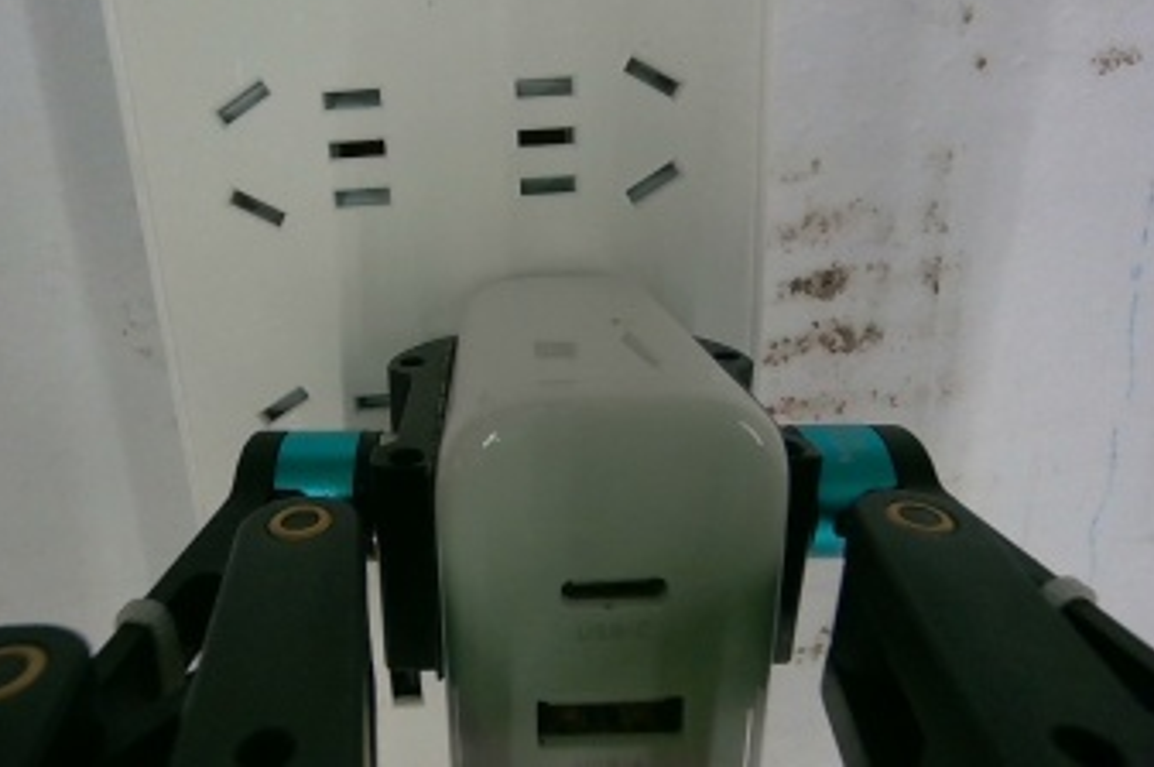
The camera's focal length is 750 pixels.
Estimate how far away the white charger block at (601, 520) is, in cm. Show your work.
Physical size ≈ 3.0 cm
Edges: (440, 520), (785, 520)
Apparent size = 785 - 440 = 345 px
Depth = focal length · physical size / apparent size = 750 · 3.0 / 345 = 6.5 cm
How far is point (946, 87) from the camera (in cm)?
12.7
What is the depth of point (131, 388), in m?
0.138
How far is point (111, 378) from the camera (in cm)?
13.7
